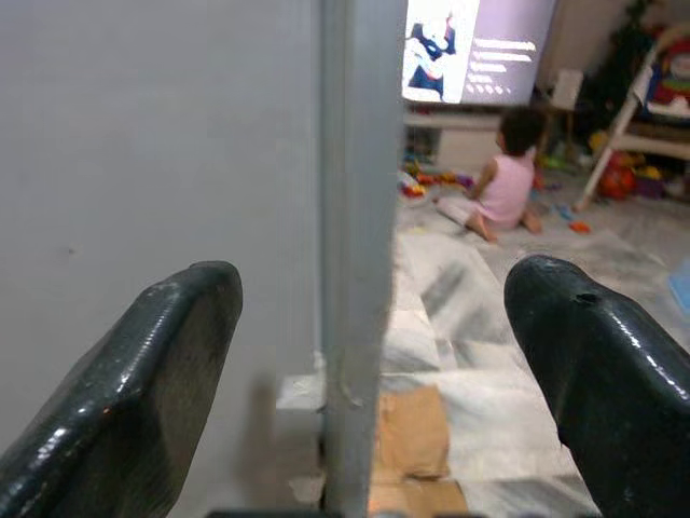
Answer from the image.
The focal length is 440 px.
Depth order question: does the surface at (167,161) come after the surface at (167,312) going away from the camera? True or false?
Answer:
true
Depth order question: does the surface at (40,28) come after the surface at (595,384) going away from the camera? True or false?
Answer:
true
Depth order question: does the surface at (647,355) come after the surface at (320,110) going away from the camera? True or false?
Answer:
false
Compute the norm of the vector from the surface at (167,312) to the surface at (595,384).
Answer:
around 0.070 m
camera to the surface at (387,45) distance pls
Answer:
around 0.185 m
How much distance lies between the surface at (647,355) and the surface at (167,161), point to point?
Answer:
around 0.200 m
